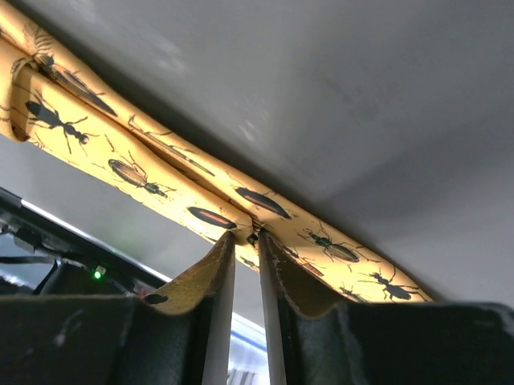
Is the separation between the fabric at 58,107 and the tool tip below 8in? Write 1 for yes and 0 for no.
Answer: 1
